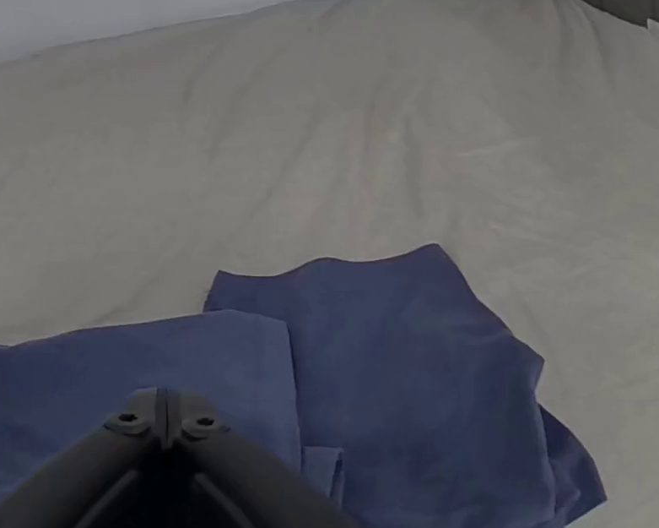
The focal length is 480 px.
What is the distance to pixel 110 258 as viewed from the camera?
1.141 feet

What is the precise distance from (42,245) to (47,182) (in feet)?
0.384

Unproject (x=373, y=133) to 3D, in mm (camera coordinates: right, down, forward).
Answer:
(46, -123, 461)

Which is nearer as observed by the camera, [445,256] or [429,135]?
[445,256]

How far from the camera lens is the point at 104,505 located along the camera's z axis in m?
0.067

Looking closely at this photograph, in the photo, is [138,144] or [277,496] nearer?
[277,496]

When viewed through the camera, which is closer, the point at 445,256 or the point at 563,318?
the point at 563,318

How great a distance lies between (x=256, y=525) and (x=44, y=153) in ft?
1.828

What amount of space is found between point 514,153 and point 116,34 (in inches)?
40.63

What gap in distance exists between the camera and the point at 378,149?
0.441m

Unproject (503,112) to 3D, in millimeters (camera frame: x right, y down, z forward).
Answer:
(189, -145, 477)

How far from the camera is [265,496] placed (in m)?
0.075

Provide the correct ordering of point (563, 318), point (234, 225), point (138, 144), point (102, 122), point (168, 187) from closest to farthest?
point (563, 318) → point (234, 225) → point (168, 187) → point (138, 144) → point (102, 122)

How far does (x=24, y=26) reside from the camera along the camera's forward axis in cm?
95.0

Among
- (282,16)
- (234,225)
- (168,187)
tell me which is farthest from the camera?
(282,16)

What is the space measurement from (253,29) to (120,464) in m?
0.881

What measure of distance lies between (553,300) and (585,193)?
0.404 ft

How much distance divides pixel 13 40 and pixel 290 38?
2.691 feet

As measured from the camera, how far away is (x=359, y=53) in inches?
25.11

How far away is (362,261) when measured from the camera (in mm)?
333

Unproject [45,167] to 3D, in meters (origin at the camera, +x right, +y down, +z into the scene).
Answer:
(-0.315, -0.104, 0.462)

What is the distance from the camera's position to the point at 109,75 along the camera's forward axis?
27.48 inches

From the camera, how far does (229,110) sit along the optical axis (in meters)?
0.531
